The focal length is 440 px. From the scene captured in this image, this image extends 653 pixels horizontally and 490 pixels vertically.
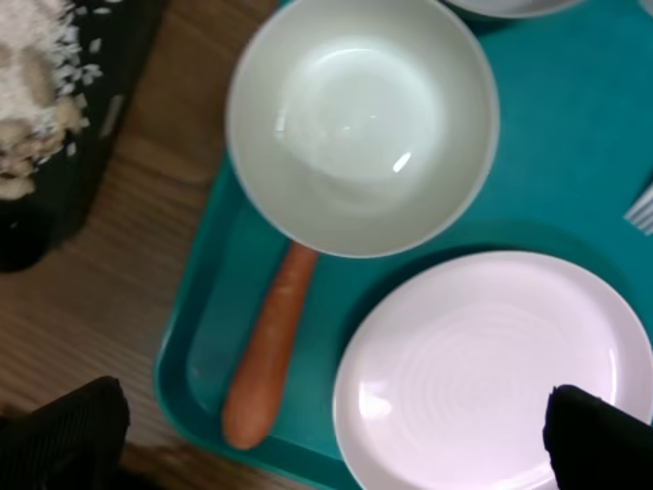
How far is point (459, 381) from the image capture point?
269mm

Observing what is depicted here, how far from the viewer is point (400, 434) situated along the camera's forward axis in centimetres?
27.7

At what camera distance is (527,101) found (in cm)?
23.5

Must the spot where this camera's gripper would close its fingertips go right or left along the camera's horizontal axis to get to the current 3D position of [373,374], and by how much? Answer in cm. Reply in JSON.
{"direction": "right", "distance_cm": 2.7}

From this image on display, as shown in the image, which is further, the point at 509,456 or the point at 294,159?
the point at 509,456

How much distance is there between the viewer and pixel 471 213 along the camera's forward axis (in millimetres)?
248

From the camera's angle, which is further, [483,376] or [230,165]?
[483,376]

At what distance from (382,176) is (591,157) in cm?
11.6

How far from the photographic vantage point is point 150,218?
25.8 centimetres

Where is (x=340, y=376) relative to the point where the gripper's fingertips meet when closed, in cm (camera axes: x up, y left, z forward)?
(-4.1, -0.7, 15.6)

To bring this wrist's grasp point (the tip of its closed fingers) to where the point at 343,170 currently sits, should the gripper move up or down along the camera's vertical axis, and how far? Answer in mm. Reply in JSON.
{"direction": "up", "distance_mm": 74}

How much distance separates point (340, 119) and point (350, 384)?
15.2 cm

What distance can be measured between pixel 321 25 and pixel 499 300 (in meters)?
0.18

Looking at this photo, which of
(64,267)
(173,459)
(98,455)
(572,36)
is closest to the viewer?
(98,455)

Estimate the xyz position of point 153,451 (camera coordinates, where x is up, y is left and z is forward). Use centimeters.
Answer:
(-13.6, 11.4, 29.2)

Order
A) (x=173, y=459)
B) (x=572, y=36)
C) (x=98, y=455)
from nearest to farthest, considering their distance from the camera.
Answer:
(x=98, y=455), (x=572, y=36), (x=173, y=459)

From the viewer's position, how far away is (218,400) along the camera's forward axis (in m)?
0.28

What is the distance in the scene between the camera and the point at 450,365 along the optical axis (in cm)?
26.7

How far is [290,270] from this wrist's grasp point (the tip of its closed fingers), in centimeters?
15.0

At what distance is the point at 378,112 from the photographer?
0.23m

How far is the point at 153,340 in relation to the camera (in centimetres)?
27.5

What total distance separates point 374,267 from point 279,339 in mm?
68

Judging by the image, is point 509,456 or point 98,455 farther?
point 509,456

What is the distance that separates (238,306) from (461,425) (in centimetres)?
15.8

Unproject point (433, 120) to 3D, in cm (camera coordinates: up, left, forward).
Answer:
(6.6, -5.6, 23.2)

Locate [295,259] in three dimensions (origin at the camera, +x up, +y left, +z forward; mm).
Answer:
(-8, 17, 243)

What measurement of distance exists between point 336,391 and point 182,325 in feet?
0.32
